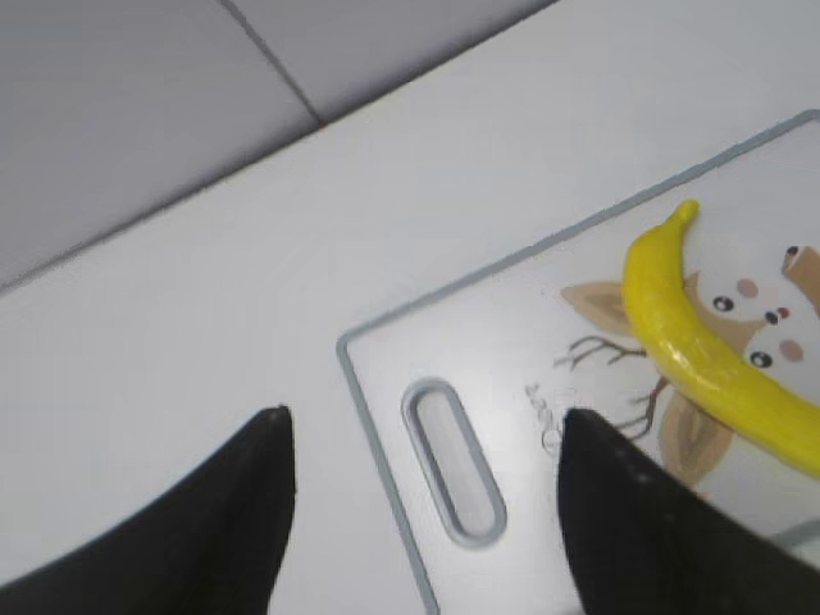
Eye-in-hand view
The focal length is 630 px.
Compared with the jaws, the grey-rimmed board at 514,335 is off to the right.
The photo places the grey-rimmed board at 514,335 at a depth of forty-one centimetres.
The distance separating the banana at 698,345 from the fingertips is twenty-eight centimetres.
